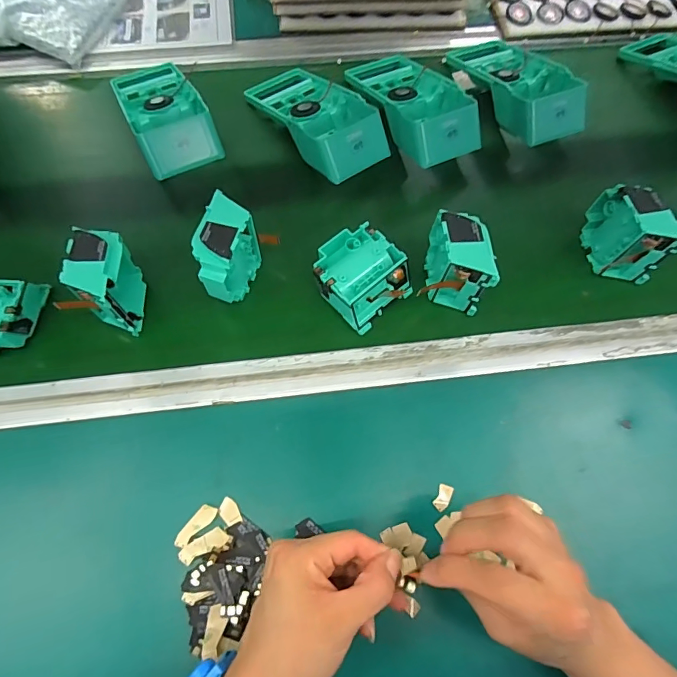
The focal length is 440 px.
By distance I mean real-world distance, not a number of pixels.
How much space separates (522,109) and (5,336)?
558 millimetres

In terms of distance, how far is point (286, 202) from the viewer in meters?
0.49

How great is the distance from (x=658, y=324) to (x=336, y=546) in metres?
0.37

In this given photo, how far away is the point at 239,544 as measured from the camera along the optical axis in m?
0.34

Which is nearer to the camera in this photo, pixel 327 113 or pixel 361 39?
pixel 327 113

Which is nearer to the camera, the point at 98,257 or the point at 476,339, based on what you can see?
the point at 98,257

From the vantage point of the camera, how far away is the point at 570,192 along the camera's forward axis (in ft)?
1.62

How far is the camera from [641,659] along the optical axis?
266 mm

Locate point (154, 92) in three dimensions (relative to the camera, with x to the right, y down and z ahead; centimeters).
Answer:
(-21.5, -28.8, 50.9)

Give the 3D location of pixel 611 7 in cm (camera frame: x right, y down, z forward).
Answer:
(36.6, -44.5, 59.9)

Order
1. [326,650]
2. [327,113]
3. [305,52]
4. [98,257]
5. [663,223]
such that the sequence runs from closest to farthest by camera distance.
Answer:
[326,650] → [98,257] → [663,223] → [327,113] → [305,52]

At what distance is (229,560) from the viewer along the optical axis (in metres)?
0.33

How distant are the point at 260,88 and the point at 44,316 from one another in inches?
13.98

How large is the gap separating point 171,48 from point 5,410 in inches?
18.76

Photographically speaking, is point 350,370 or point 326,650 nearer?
point 326,650

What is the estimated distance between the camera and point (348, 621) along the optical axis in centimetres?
24.6

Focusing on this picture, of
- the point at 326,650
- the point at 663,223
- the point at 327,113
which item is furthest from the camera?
the point at 327,113

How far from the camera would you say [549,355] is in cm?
41.0

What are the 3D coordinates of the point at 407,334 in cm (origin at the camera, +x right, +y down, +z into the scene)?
(6.7, -0.4, 42.8)

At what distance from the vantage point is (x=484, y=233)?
37.9 cm

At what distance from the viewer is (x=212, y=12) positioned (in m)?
0.59

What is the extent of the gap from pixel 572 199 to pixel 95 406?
524 millimetres

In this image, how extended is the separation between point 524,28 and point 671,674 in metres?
0.70
